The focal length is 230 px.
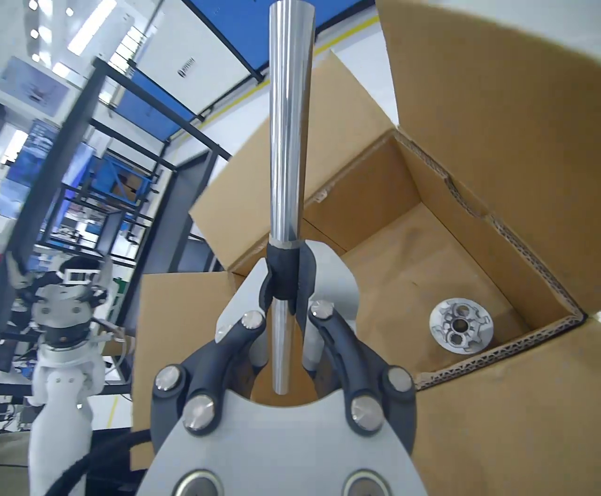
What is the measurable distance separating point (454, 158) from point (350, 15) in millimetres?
2646

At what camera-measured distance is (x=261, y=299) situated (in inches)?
3.97

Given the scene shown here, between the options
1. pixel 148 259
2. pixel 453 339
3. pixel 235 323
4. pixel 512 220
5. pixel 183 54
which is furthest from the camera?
pixel 183 54

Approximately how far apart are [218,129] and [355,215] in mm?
3122

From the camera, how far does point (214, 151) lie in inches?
29.08

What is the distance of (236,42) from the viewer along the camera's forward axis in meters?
2.258

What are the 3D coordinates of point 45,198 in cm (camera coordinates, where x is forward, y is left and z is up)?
(48.2, 57.1, 11.1)

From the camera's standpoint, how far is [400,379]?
2.61 inches

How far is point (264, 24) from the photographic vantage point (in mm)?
2067

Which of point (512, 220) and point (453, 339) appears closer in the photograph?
point (512, 220)

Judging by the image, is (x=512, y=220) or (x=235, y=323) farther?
(x=512, y=220)

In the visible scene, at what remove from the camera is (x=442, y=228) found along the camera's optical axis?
1.064ft

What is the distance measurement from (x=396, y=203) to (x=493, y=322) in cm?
19.4

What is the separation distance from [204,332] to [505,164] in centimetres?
32.6

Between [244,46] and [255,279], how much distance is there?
3100 millimetres

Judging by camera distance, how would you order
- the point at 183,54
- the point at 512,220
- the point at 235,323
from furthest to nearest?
the point at 183,54
the point at 512,220
the point at 235,323

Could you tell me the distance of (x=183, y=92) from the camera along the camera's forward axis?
9.763 feet

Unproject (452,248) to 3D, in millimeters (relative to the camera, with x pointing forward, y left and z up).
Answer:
(308, -221, -3)

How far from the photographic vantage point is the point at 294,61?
0.079 metres

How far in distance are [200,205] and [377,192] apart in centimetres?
28.5

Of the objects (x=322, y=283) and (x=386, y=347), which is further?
(x=386, y=347)

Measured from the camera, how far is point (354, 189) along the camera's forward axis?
30.1 centimetres

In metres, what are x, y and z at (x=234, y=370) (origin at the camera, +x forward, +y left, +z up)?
(0.074, 0.020, -0.041)
